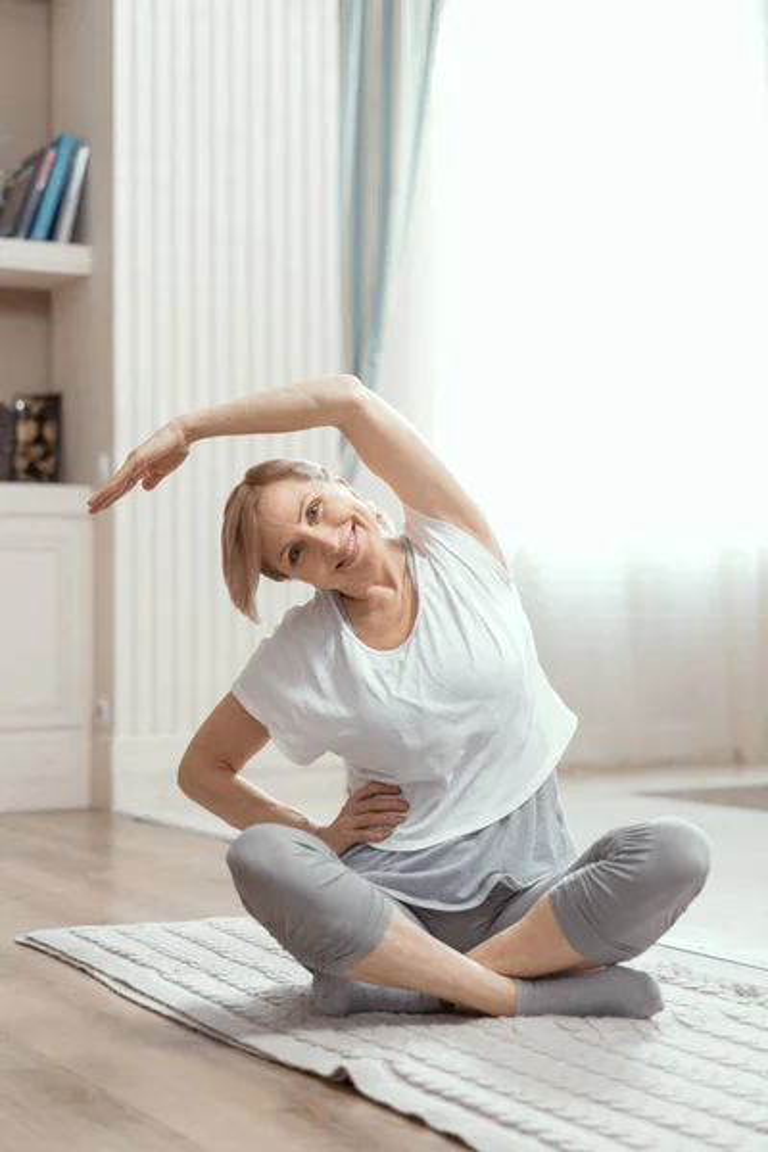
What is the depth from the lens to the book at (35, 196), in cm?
437.1
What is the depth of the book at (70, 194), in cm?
436.3
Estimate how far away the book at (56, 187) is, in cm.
435.2
